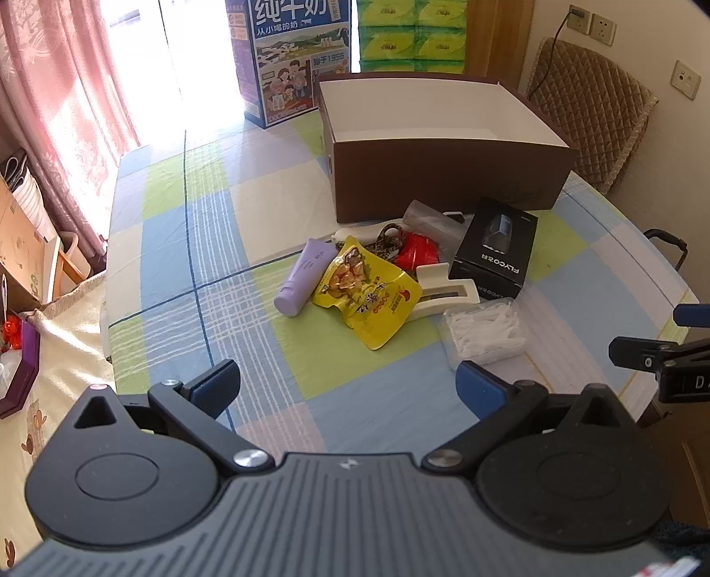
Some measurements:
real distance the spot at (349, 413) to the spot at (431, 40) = 76.0 centimetres
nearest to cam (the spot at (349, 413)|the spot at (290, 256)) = the spot at (349, 413)
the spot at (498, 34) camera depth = 74.3 centimetres
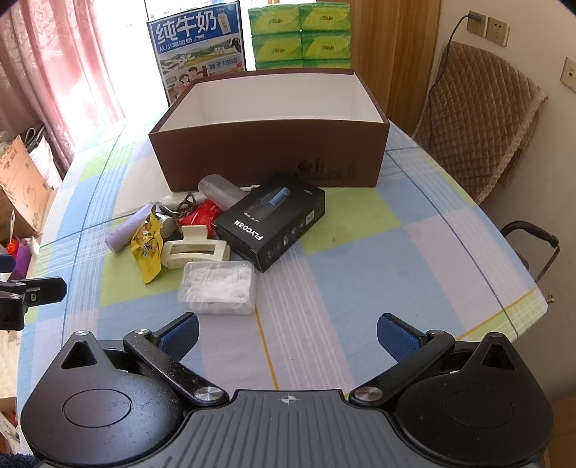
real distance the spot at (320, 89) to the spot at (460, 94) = 57.9 centimetres
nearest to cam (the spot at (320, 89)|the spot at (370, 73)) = the spot at (320, 89)
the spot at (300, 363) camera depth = 25.4 centimetres
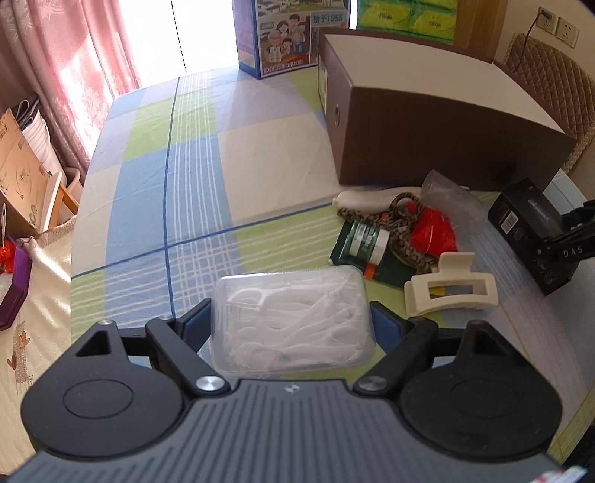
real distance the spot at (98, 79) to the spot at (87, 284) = 134.6 centimetres
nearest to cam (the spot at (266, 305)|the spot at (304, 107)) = the spot at (266, 305)
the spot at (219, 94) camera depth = 43.7 centimetres
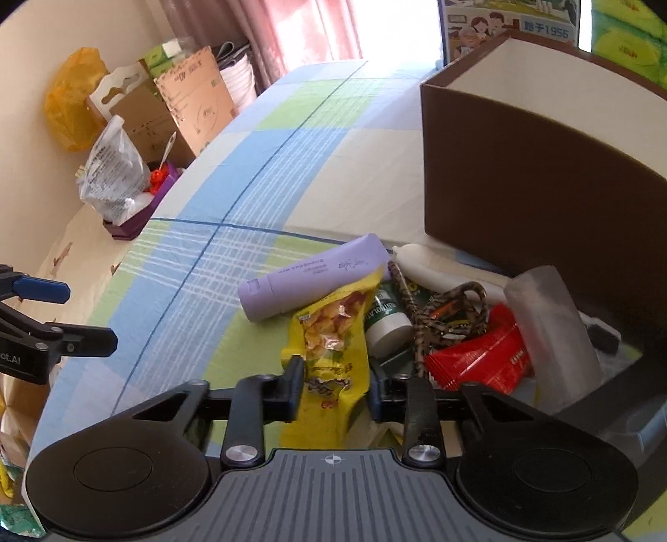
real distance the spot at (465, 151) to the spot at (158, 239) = 31.4 centimetres
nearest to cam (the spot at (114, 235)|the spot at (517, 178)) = the spot at (517, 178)
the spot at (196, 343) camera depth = 22.4 centimetres
